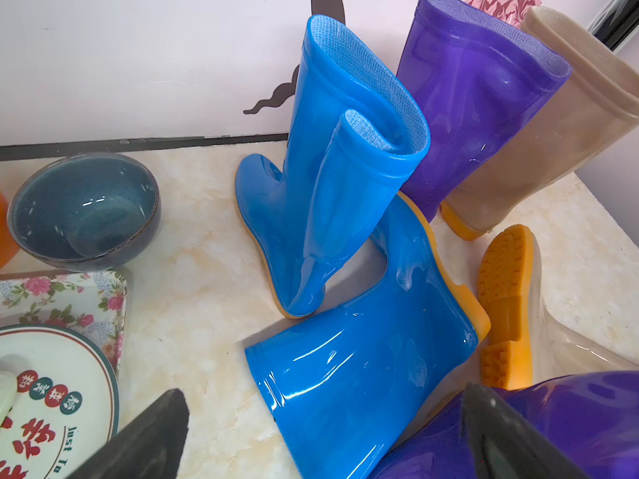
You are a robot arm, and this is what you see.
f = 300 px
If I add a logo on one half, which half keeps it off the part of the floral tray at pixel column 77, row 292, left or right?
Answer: Right
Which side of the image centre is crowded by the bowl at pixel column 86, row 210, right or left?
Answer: Left
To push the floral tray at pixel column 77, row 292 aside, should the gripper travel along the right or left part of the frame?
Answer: Left
